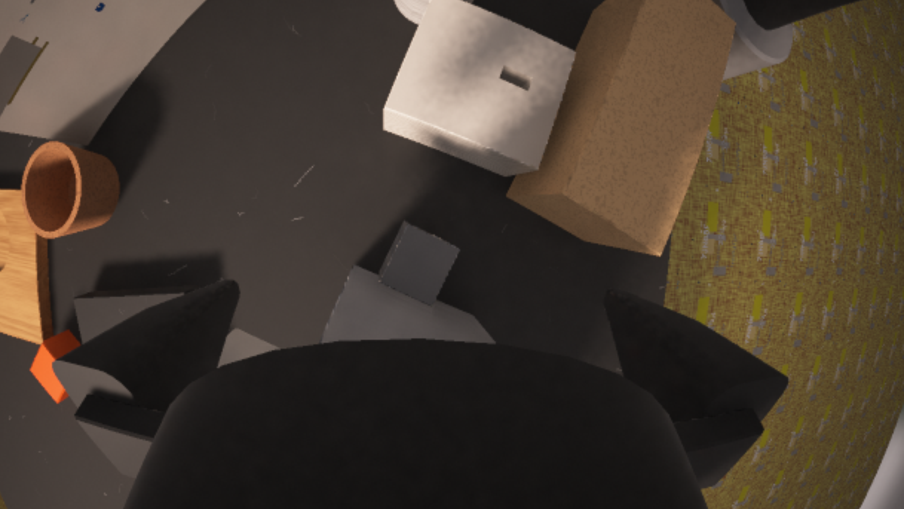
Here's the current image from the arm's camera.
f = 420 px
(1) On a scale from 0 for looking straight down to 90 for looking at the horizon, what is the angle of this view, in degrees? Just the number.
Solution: 12
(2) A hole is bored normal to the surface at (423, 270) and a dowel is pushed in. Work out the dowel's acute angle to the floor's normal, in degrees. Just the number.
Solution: 0
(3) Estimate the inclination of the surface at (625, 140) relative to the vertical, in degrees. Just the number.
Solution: 90
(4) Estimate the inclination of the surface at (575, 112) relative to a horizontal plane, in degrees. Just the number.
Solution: 90
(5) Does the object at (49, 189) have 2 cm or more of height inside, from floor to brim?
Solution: Yes.
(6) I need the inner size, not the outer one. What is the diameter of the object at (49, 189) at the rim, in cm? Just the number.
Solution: 4
